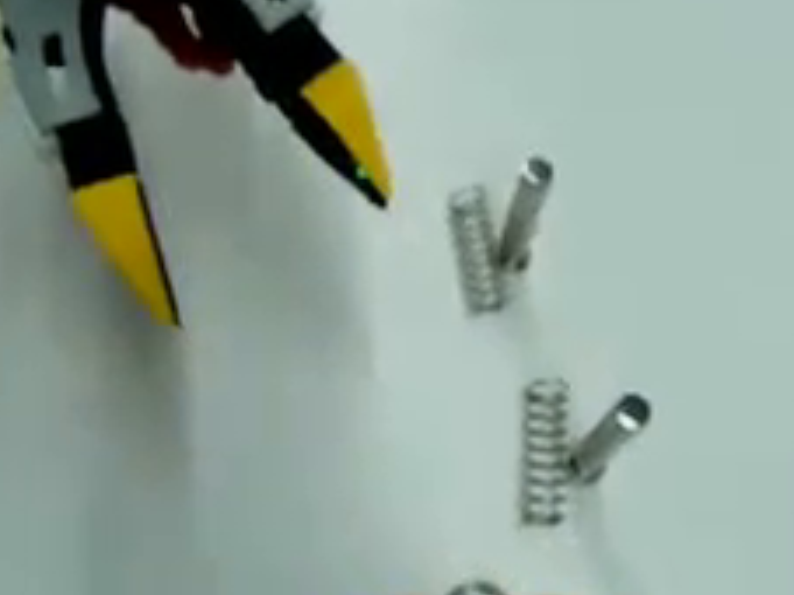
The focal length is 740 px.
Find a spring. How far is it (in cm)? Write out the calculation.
Location: (547, 407)
Edges: (547, 379), (547, 523)
Apparent size = 523 - 379 = 144 px
True size ≈ 5.3 cm
Distance from the camera = focal length · true size / apparent size = 740 · 5.3 / 144 = 27.2 cm
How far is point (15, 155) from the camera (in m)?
0.297
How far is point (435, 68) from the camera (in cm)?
35.7
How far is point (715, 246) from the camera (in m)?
0.321
